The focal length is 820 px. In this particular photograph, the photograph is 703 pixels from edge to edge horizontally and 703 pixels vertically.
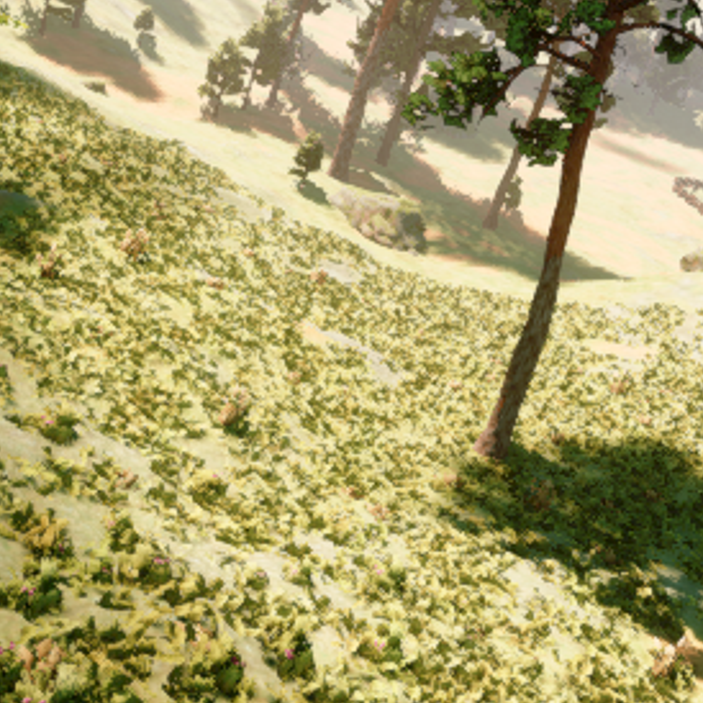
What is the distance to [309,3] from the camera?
223 feet

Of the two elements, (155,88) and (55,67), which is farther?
(155,88)

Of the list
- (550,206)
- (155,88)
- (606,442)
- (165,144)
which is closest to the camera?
(606,442)

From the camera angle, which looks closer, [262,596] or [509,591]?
[262,596]

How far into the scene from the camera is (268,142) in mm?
58592

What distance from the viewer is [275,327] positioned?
22.4 m

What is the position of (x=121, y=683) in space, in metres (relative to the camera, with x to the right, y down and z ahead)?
(-2.15, 3.04, 9.09)

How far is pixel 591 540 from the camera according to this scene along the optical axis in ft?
60.5

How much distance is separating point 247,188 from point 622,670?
98.1 ft

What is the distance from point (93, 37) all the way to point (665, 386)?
5290cm

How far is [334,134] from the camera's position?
6853cm

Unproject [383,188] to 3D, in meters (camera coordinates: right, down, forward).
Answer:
(2.37, -11.96, 58.30)

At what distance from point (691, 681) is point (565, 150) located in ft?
34.1

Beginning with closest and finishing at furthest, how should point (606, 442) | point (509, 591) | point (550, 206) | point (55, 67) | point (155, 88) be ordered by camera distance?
1. point (509, 591)
2. point (606, 442)
3. point (55, 67)
4. point (155, 88)
5. point (550, 206)

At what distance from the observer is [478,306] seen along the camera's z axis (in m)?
37.6

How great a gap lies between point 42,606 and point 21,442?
360cm

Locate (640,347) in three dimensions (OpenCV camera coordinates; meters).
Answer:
(12.02, -0.31, 33.90)

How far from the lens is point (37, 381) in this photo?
15.0 meters

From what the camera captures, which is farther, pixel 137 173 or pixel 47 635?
pixel 137 173

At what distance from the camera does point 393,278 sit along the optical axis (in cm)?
3783

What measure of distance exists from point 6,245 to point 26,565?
10800 millimetres

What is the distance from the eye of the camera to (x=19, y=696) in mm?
8493

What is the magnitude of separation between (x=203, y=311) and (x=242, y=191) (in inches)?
721
